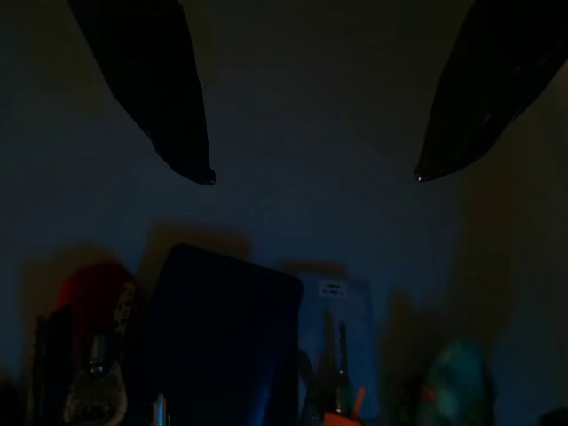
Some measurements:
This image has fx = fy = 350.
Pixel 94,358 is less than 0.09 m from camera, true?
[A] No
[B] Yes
A
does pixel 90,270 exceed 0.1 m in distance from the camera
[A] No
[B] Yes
B
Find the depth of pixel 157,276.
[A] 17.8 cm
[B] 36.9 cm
A
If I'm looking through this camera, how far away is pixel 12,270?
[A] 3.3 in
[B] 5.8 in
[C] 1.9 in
B
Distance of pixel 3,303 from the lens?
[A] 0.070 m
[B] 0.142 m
B
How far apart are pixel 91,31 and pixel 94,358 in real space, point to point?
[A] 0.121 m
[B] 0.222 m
A
